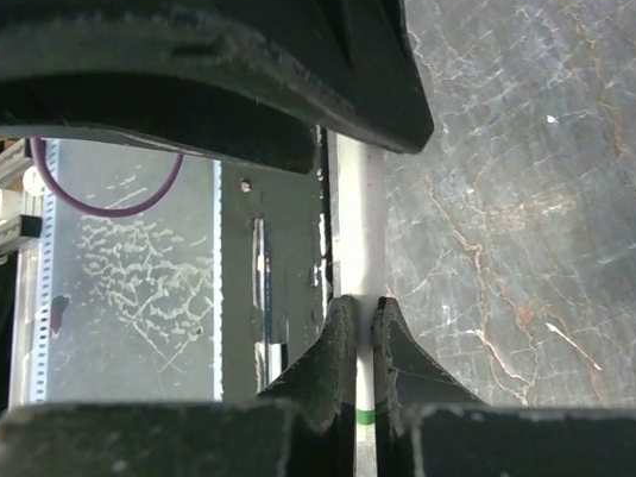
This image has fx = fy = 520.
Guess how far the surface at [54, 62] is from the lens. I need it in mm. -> 64 mm
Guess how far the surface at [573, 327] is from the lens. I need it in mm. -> 244 mm
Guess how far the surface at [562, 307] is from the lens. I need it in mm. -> 248 mm
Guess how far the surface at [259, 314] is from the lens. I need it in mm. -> 402 mm
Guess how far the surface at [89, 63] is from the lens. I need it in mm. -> 68 mm
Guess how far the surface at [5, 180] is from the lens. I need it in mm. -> 788 mm
